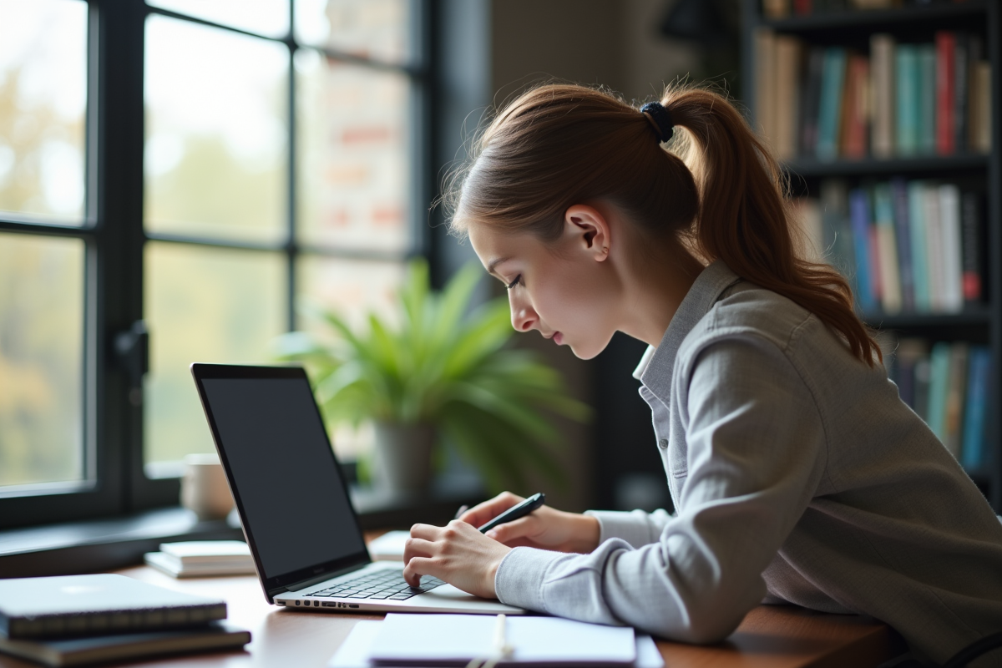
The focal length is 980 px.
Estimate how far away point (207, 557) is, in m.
1.439
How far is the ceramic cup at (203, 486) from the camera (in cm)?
178.2
